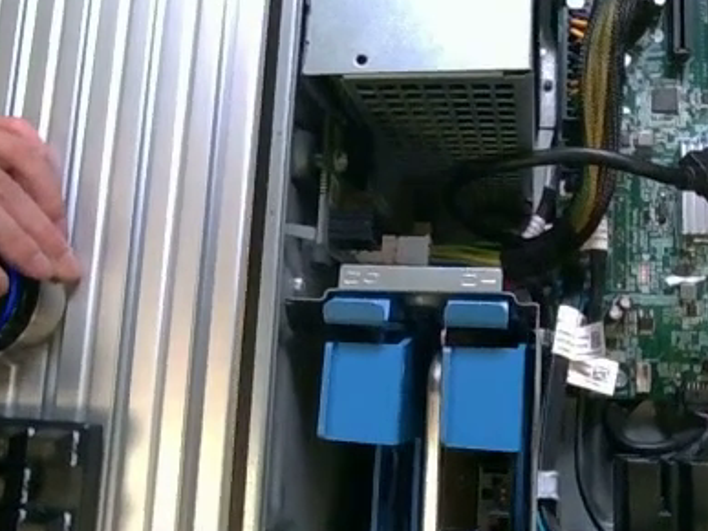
1. how much behind the spot at pixel (460, 411) is the spot at pixel (615, 8)
2.5 in
2. Is the camera more than 3.4 in away from the spot at pixel (487, 277)? Write 1 for yes and 0 for no.
1
3. Need depth of the spot at pixel (630, 238) from the camera.
12.4 in
